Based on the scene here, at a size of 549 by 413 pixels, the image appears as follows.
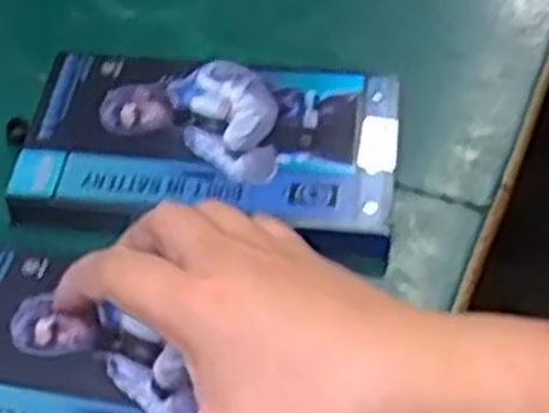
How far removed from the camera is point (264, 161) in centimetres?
41.6

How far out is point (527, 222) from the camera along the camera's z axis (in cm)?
126.6

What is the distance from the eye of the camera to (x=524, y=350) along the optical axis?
292 millimetres

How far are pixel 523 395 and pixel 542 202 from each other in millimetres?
1023

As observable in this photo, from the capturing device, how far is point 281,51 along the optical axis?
1.621 feet

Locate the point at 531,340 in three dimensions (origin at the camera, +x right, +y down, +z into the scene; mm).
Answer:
(78, 41, 297)

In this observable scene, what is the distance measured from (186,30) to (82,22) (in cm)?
5.6

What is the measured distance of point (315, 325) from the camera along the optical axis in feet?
0.960

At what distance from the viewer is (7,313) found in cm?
35.9

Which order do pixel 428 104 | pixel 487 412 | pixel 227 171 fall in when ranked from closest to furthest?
pixel 487 412 → pixel 227 171 → pixel 428 104

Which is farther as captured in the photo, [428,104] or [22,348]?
[428,104]

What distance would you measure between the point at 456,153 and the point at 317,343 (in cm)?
18.0

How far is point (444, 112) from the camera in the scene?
45.9cm

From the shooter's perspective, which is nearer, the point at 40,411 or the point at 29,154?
the point at 40,411

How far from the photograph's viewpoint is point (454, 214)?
16.47 inches

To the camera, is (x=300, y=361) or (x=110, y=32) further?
(x=110, y=32)

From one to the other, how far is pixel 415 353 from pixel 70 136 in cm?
20.6

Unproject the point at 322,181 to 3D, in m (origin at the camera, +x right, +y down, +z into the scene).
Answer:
(0.020, -0.011, 0.410)

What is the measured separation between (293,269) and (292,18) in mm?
229

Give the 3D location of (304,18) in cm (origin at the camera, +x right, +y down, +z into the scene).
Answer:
(1.5, -9.9, 51.1)

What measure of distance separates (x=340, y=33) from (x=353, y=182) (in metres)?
0.126

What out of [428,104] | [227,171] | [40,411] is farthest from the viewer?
[428,104]

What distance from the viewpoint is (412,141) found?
0.443 metres
